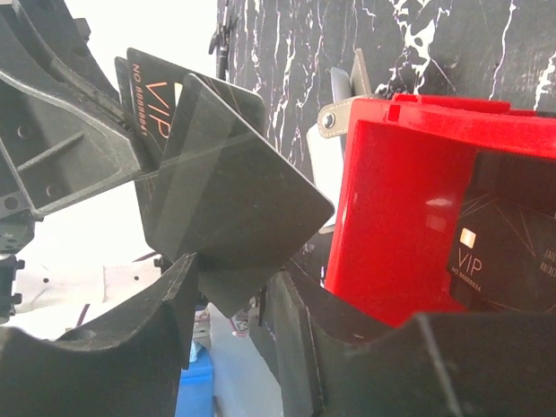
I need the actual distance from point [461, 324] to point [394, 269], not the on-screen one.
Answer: Just about 20.0 cm.
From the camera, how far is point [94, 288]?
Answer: Roughly 51.7 cm.
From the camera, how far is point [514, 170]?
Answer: About 19.5 cm from the camera.
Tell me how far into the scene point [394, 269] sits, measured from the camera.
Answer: 22.8 cm, roughly.
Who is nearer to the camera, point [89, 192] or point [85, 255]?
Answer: That's point [89, 192].
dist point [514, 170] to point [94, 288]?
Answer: I'd say 50.4 cm.
